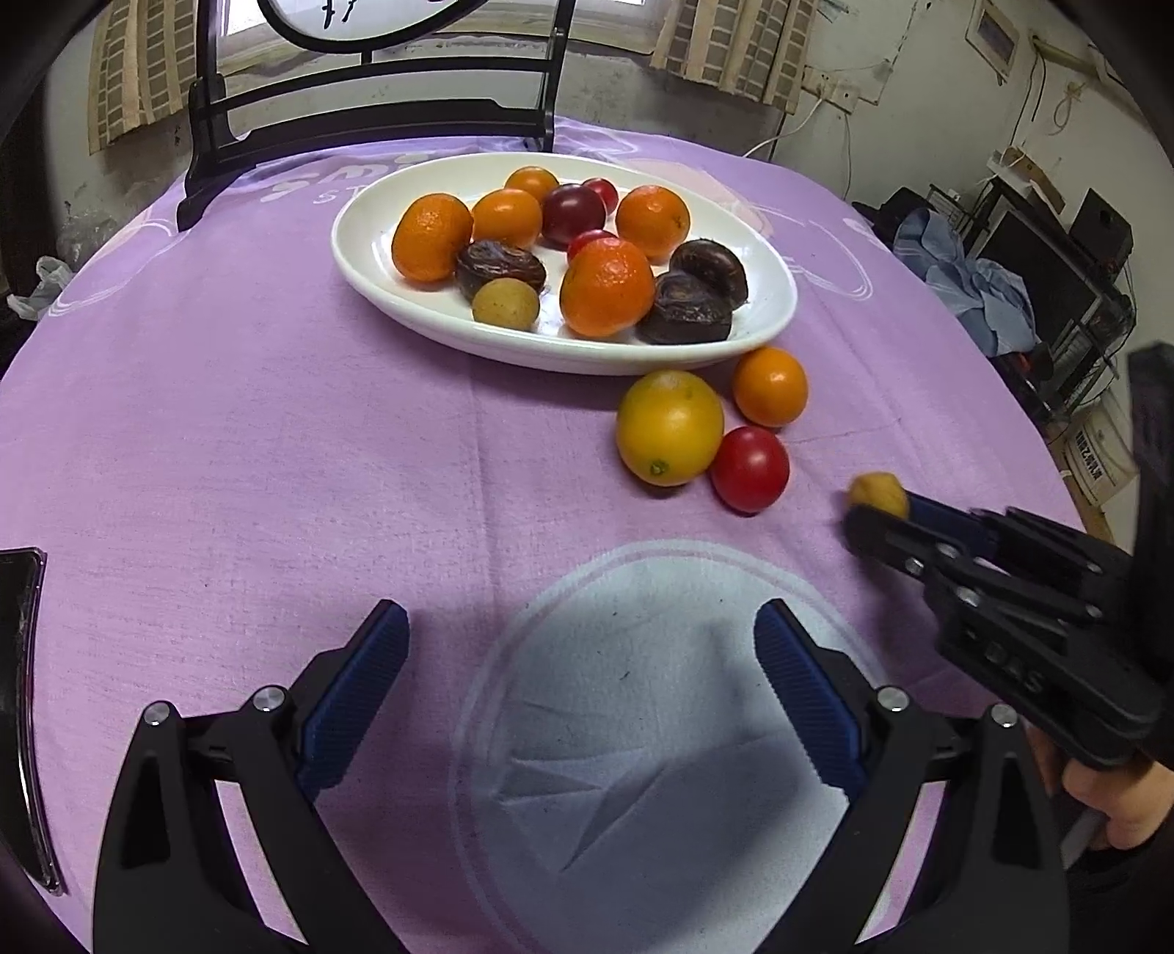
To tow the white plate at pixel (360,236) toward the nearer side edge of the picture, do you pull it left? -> yes
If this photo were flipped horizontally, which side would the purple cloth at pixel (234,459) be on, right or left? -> right
